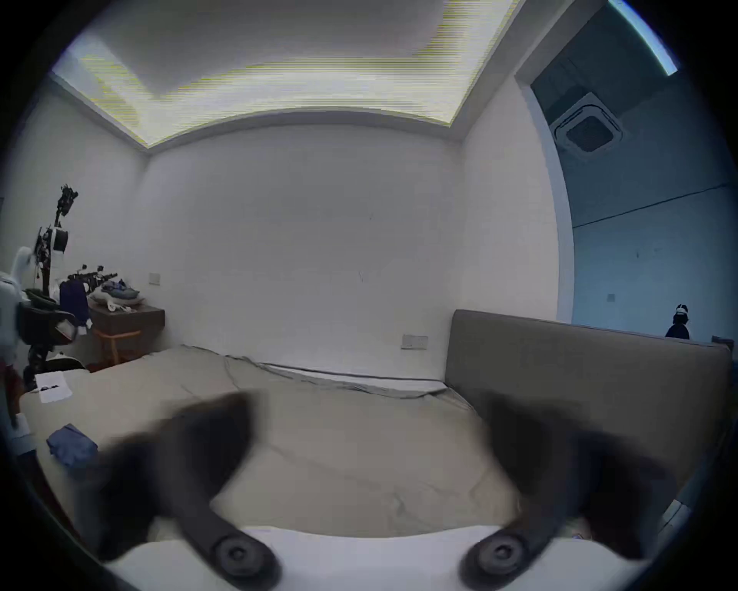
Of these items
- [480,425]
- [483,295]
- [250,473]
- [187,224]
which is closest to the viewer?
[250,473]

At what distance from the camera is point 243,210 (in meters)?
1.34

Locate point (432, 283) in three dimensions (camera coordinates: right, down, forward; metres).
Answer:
(0.426, -0.082, 1.418)

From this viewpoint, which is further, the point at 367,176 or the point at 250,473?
the point at 367,176

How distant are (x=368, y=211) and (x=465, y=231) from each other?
679 mm

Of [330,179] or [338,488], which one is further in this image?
[330,179]

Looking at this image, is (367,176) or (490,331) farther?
(367,176)

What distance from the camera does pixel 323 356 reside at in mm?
1389

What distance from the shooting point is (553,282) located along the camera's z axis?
62.8cm

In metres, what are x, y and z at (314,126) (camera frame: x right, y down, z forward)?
(-0.427, -1.326, 1.340)

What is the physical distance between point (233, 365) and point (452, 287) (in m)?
1.55

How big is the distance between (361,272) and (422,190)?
733 mm

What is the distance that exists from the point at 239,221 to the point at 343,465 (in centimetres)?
157.5

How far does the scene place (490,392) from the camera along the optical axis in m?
0.85

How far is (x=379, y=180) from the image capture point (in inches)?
54.41

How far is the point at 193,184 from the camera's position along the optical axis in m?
1.30

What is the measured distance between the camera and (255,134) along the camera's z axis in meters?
1.31

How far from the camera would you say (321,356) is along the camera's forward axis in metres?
1.39

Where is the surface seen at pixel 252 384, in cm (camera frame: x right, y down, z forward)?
(-61.9, 47.1, 100.1)

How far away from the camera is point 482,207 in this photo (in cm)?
116.0

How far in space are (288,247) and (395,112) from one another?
1.26 m

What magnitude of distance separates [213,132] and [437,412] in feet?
8.77

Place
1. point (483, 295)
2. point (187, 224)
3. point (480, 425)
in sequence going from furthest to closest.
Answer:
point (187, 224) → point (483, 295) → point (480, 425)
